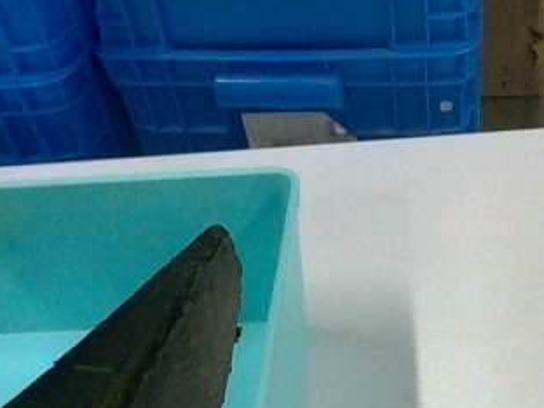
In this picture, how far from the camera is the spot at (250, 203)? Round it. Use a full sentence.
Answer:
The camera sees the spot at (250, 203) at a depth of 34 cm.
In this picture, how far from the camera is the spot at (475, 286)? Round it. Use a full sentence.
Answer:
The camera sees the spot at (475, 286) at a depth of 40 cm.
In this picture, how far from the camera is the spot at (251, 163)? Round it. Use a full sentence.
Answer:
The camera sees the spot at (251, 163) at a depth of 54 cm.
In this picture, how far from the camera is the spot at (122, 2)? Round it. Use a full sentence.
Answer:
The camera sees the spot at (122, 2) at a depth of 56 cm.
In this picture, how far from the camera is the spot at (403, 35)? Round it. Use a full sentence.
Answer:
The camera sees the spot at (403, 35) at a depth of 53 cm.
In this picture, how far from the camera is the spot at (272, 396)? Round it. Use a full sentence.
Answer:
The camera sees the spot at (272, 396) at a depth of 28 cm.
